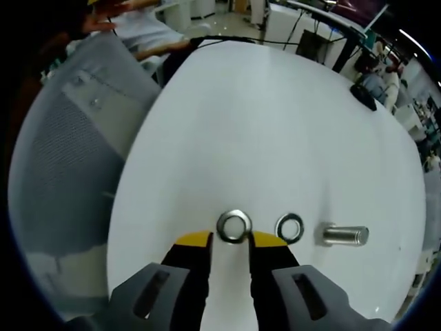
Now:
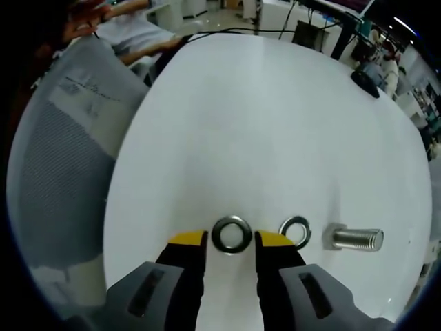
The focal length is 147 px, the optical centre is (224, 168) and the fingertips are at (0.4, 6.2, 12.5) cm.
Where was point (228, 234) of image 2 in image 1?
[231, 226]
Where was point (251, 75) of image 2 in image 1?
[256, 85]
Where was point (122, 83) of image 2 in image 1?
[135, 82]
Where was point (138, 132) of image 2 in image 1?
[150, 132]
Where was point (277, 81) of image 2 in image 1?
[280, 92]
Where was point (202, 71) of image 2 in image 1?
[212, 78]
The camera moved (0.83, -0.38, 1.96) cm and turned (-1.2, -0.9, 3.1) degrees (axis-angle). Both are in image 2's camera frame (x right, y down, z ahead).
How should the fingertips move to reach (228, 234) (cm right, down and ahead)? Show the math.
Match in image 1: (231, 226)
Lens distortion: too large to triangulate
Estimated depth ≈ 12.0 cm
Right of the camera ≈ 0.3 cm
Down from the camera ≈ 5.8 cm
Offset = (right, down, depth) - fingertips = (0.3, 5.8, 12.0) - (0.4, 6.2, 12.5) = (-0.1, -0.4, -0.5) cm
Would the fingertips close on that exact spot? yes
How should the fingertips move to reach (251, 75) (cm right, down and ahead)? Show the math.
Match in image 1: (256, 85)
Lens distortion: too large to triangulate
Estimated depth ≈ 18.2 cm
Right of the camera ≈ 3.9 cm
Down from the camera ≈ -13.7 cm
Offset = (right, down, depth) - fingertips = (3.9, -13.7, 18.2) - (0.4, 6.2, 12.5) = (3.5, -19.9, 5.7) cm
Would the fingertips close on that exact spot? no
